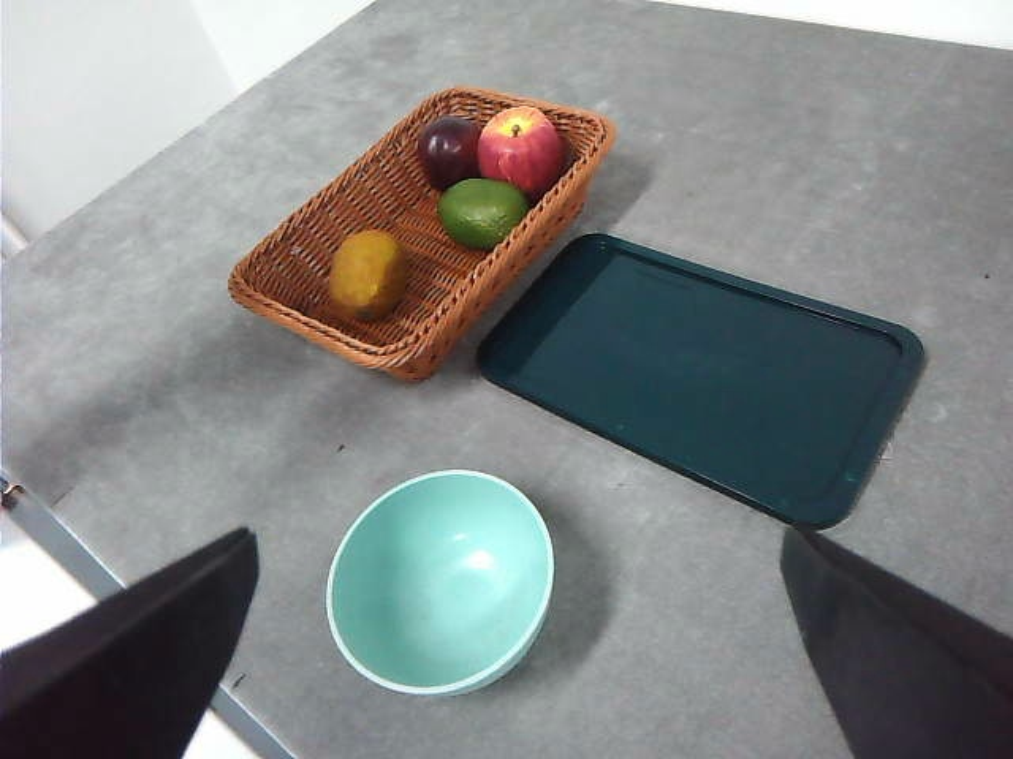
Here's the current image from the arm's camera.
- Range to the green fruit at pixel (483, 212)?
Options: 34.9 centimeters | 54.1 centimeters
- 54.1 centimeters
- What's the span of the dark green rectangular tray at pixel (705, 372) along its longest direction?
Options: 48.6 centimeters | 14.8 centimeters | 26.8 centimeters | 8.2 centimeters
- 26.8 centimeters
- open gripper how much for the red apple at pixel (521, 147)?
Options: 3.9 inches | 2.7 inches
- 2.7 inches
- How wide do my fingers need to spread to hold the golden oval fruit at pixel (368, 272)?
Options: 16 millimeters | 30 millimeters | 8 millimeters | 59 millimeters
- 59 millimeters
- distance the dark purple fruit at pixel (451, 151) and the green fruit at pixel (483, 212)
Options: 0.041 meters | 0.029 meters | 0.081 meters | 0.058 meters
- 0.081 meters
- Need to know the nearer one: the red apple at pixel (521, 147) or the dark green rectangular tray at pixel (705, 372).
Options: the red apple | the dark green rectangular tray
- the dark green rectangular tray
